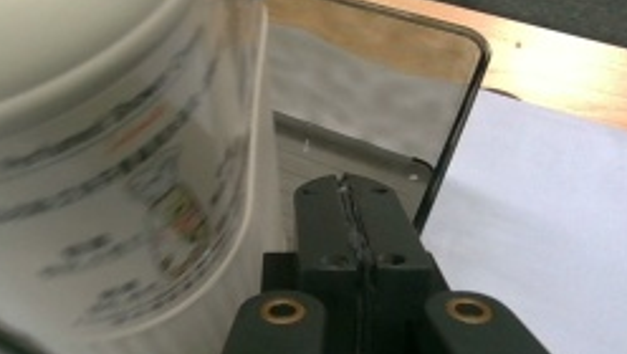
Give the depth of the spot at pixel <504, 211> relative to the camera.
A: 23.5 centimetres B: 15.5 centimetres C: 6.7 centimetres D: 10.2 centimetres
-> A
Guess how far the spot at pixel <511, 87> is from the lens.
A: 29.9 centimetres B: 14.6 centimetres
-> A
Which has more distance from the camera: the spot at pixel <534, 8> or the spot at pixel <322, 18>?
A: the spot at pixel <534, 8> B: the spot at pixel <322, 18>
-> A
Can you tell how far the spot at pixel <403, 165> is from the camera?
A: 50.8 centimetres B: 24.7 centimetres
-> B
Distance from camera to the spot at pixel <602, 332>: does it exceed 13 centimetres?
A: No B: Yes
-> B
